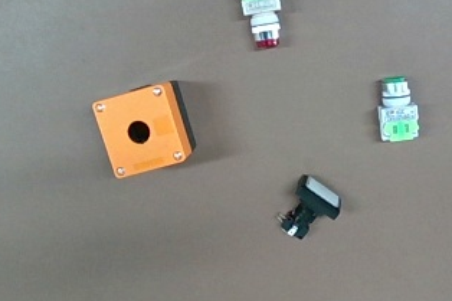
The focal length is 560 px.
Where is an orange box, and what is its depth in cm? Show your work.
Pixel: (143, 124)
Endpoints: (104, 142), (186, 117)
Span in the image = √((186 − 104)² + (142 − 117)²) = 86 px
True span ≈ 8.2 cm
Depth = focal length × true span ÷ span in the image = 560 × 8.2 ÷ 86 = 53.4 cm
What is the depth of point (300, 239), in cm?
61.2
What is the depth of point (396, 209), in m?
0.607
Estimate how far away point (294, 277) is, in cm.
61.9
